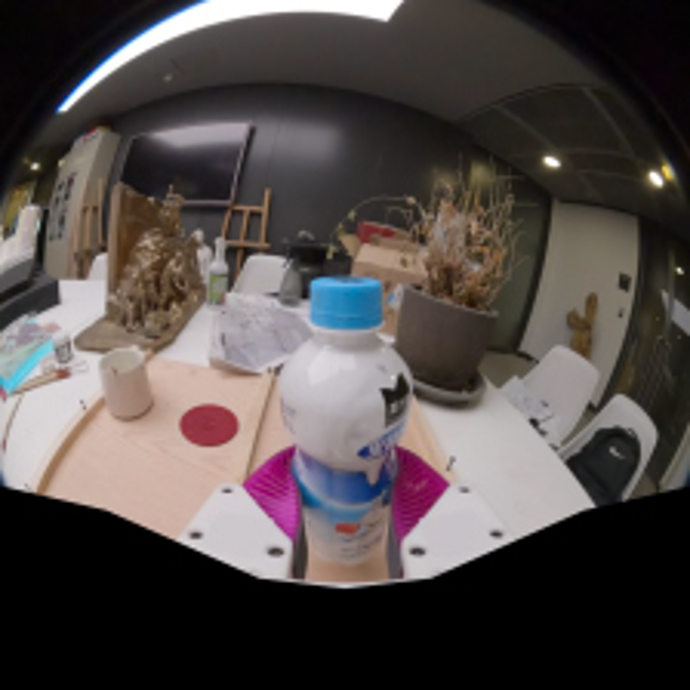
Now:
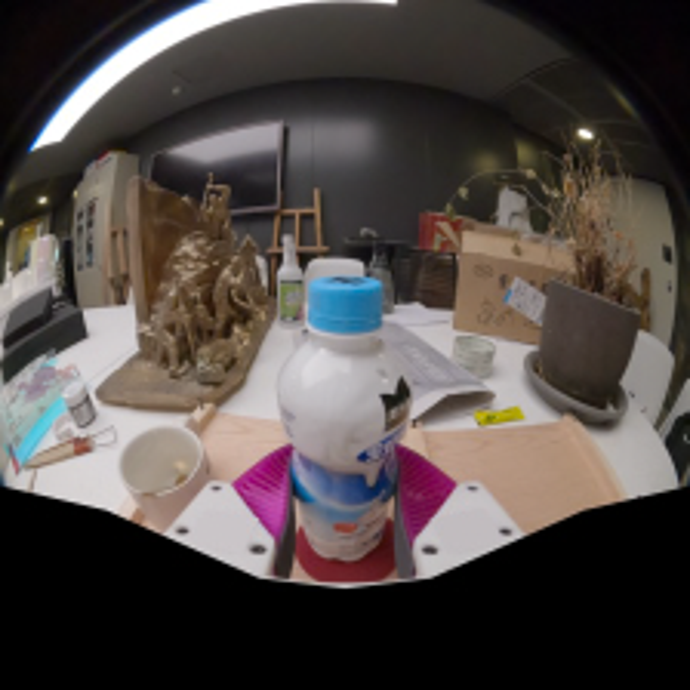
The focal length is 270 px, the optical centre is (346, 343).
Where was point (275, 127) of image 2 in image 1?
[243, 126]
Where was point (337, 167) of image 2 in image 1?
[291, 171]
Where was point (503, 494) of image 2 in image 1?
hidden
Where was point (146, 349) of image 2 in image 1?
[111, 313]
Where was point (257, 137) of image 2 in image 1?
[225, 133]
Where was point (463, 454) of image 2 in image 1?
hidden
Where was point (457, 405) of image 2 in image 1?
hidden
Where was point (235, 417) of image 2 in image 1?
[164, 359]
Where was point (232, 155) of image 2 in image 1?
[200, 147]
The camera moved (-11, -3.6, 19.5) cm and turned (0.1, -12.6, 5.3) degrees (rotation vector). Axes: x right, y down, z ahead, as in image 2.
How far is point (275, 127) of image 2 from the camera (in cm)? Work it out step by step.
Match in image 1: (243, 126)
Lens distortion: too large to triangulate
Depth ~ 177.2 cm
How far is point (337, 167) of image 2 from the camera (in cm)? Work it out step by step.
Match in image 1: (291, 171)
Lens distortion: too large to triangulate
Depth ~ 201.7 cm
